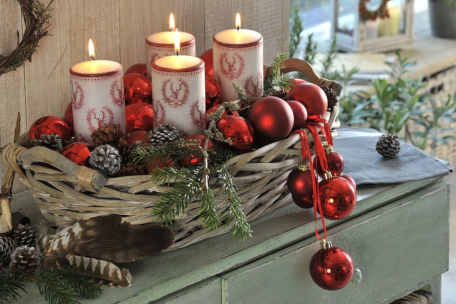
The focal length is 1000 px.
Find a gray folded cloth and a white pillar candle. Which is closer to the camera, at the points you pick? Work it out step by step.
Gray folded cloth: at (382, 166), depth: about 153.1 cm
White pillar candle: at (96, 96), depth: about 131.7 cm
Compare the depths: 131.7 < 153.1
Closer: white pillar candle
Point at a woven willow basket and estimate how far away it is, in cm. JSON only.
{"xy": [140, 191], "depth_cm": 125.1}
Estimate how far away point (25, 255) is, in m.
1.245
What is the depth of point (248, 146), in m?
1.306
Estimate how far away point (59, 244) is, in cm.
125.5
